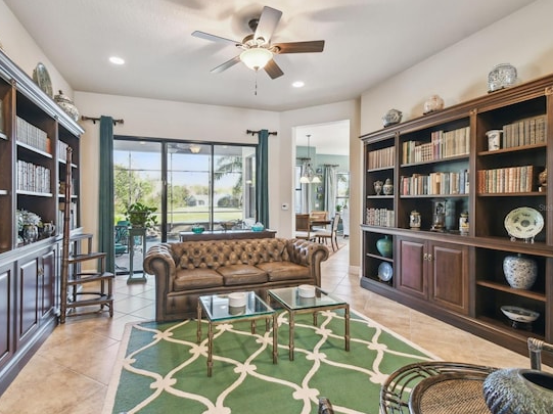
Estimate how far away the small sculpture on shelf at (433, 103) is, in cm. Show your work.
Endpoints: (423, 104), (444, 104)
Physical span ≈ 24.6 cm
Span in the image = 444 − 423 = 21 px
Focal length ≈ 300 px
Depth = focal length × physical span ÷ span in the image = 300 × 24.6 ÷ 21 = 351.4 cm
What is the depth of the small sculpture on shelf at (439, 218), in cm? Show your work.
Endpoints: (439, 201), (437, 231)
Physical span ≈ 38.4 cm
Span in the image = √((439 − 437)² + (231 − 201)²) = 30 px
Depth = focal length × physical span ÷ span in the image = 300 × 38.4 ÷ 30 = 384.0 cm
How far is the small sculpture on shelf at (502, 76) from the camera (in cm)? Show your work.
Endpoints: (487, 77), (517, 77)
Physical span ≈ 28.5 cm
Span in the image = 517 − 487 = 30 px
Depth = focal length × physical span ÷ span in the image = 300 × 28.5 ÷ 30 = 285.0 cm
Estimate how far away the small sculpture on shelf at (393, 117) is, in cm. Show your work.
Endpoints: (382, 117), (402, 117)
Physical span ≈ 27.6 cm
Span in the image = 402 − 382 = 20 px
Depth = focal length × physical span ÷ span in the image = 300 × 27.6 ÷ 20 = 414.0 cm
